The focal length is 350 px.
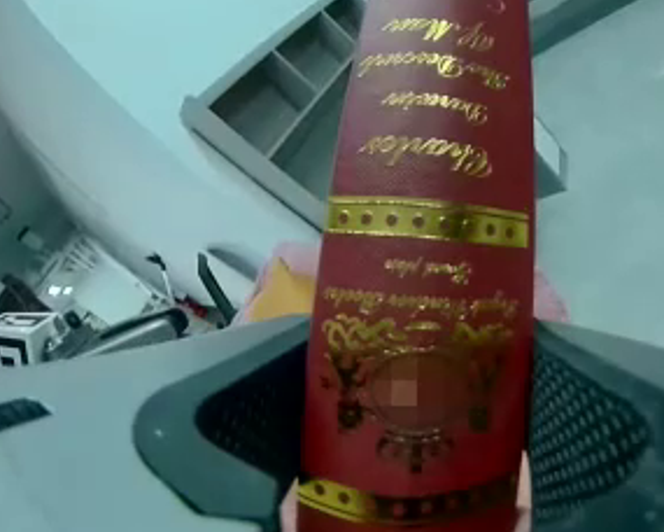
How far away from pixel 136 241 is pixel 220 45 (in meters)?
2.165

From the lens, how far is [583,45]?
1.602 m

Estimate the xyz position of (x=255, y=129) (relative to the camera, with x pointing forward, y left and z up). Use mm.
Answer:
(1099, 263, 422)

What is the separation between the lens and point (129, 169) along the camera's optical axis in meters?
1.320

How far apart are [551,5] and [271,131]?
2.541m

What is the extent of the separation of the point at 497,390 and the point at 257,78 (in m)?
1.231

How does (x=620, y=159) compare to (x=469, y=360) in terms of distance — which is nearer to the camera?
(x=469, y=360)

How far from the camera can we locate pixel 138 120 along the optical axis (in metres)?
0.923

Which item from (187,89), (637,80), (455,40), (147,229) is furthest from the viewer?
(147,229)

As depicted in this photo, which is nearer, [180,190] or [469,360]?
[469,360]

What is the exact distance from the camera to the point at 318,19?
3.658ft

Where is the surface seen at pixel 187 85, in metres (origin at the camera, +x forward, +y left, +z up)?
(0.980, 0.466, 0.510)

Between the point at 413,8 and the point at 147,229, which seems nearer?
the point at 413,8

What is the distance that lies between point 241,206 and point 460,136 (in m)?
1.072

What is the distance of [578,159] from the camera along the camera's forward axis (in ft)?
4.295

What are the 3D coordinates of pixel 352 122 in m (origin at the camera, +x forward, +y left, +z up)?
(0.079, -0.004, 0.033)

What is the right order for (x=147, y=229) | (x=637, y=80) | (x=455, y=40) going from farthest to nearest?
(x=147, y=229)
(x=637, y=80)
(x=455, y=40)

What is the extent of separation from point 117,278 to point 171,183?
673.8 cm

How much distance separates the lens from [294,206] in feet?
3.620

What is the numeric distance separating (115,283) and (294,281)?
23.707ft

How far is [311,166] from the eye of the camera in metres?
1.183

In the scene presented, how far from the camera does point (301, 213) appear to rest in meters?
1.125

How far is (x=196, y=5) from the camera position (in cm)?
98.1
